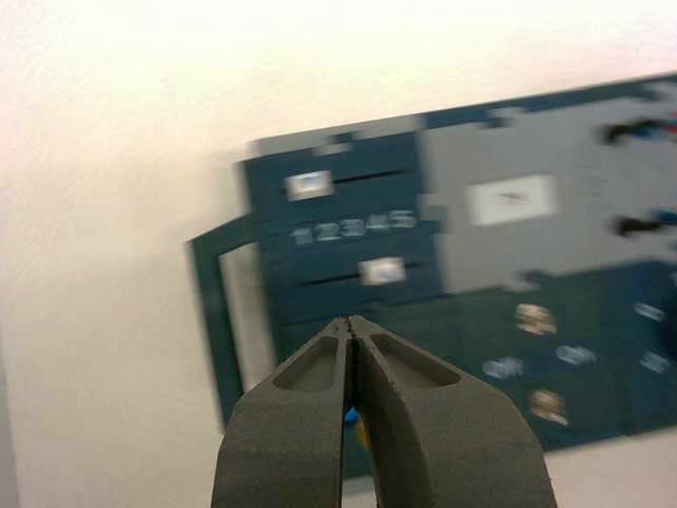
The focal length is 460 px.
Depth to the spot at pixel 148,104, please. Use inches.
~13.7 inches
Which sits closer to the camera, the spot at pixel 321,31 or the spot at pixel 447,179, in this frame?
the spot at pixel 447,179
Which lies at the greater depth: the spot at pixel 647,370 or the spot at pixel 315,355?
the spot at pixel 647,370
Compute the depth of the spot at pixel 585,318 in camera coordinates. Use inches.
~11.5 inches
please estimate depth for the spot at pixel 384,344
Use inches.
~4.5 inches
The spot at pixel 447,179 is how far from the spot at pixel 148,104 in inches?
~9.2 inches
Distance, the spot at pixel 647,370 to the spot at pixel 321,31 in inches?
~13.0 inches
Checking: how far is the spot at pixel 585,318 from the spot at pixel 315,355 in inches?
~9.7 inches
